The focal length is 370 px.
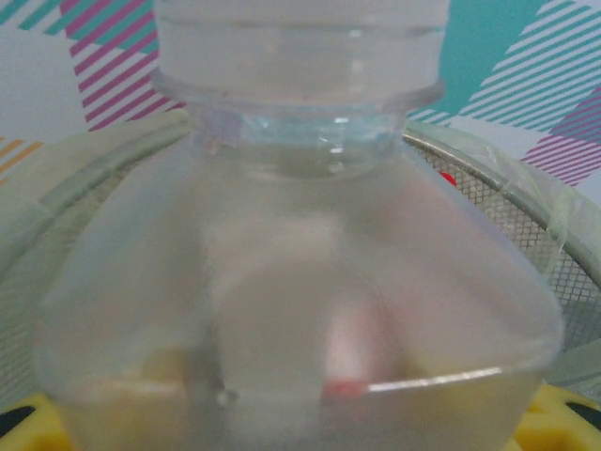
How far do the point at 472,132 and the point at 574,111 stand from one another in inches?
2.97

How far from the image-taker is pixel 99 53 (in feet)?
0.704

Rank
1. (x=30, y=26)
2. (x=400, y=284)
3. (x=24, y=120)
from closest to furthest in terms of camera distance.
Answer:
(x=400, y=284)
(x=30, y=26)
(x=24, y=120)

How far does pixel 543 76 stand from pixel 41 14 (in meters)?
0.311

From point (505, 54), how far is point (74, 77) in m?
0.273

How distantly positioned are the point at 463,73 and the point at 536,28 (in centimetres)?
4.5

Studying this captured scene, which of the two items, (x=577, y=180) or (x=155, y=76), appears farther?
(x=577, y=180)

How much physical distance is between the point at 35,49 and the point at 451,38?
9.66 inches

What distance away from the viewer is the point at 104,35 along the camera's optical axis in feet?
0.677

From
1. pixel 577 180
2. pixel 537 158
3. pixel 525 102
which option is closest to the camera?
pixel 525 102

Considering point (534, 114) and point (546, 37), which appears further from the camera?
point (534, 114)

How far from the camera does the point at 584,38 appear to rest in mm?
230

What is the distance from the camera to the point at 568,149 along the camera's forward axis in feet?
1.034

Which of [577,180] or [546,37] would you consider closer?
[546,37]

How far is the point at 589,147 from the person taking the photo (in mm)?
315

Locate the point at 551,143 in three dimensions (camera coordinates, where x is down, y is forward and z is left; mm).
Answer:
(-70, 307, -216)

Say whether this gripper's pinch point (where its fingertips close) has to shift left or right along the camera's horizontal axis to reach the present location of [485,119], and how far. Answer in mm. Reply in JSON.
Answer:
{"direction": "right", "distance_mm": 145}

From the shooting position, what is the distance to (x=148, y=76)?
229 mm

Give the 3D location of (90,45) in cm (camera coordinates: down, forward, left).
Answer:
(-10.5, 21.1, 11.8)

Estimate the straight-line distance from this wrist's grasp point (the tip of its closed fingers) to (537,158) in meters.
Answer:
0.327

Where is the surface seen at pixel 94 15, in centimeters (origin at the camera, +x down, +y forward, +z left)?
(-11.4, 19.7, 10.9)

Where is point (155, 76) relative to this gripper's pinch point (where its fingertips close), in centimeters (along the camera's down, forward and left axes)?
(-12.7, 13.0, 8.6)

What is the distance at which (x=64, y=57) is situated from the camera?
0.707ft

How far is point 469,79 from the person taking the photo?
0.249m

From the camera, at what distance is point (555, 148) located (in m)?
0.313
